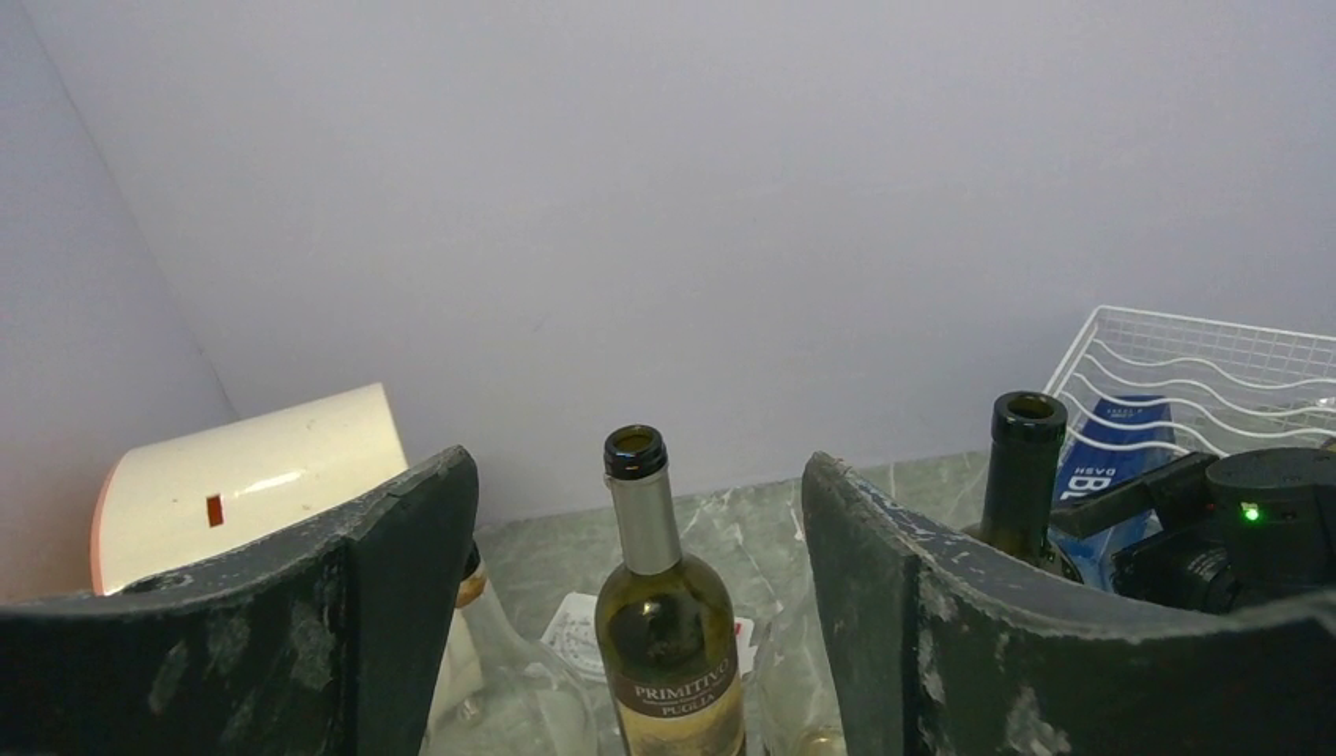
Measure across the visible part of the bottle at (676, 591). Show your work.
Real size ~ 6.5 cm
Edges: (598, 600), (723, 586)
Size in pixels = sqrt((723 - 598)**2 + (600 - 586)**2) = 126 px
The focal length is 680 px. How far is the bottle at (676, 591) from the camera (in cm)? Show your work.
Distance from the camera = focal length * real size / size in pixels = 680 * 6.5 / 126 = 35.1 cm
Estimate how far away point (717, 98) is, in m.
0.57
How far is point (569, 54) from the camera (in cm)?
54.8
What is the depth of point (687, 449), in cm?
71.7
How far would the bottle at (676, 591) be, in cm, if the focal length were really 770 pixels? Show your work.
Distance from the camera = focal length * real size / size in pixels = 770 * 6.5 / 126 = 39.7 cm
